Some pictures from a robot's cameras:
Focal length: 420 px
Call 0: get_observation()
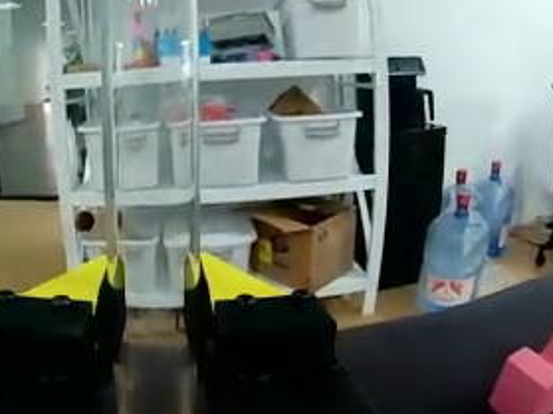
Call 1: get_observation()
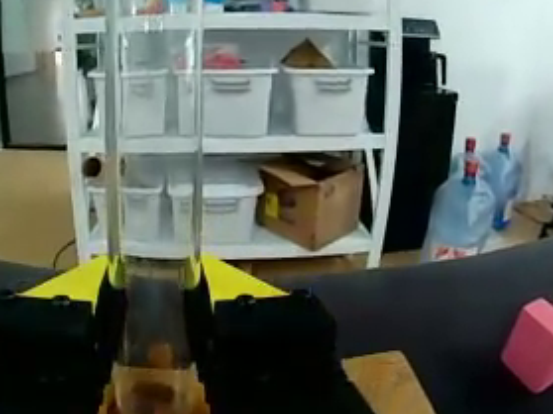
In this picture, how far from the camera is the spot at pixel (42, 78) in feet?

It's 8.9 feet away.

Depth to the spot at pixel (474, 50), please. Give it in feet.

Approximately 6.1 feet.

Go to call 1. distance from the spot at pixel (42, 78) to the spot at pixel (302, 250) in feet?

roughly 8.1 feet

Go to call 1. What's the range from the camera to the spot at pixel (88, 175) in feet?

Roughly 4.4 feet.

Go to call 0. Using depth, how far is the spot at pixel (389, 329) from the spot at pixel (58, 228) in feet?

The distance is about 8.6 feet.

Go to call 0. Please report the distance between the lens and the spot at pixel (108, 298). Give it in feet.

Estimated at 0.3 feet.

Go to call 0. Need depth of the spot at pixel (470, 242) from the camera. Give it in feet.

Estimated at 4.8 feet.

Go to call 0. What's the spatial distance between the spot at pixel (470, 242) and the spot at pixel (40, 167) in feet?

The distance is about 9.7 feet.

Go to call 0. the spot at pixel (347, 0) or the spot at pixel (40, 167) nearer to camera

The spot at pixel (347, 0) is closer to the camera.

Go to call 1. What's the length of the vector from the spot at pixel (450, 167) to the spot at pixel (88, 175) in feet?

My estimate is 4.8 feet.

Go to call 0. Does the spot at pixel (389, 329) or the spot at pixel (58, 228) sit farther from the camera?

The farther one is the spot at pixel (58, 228).

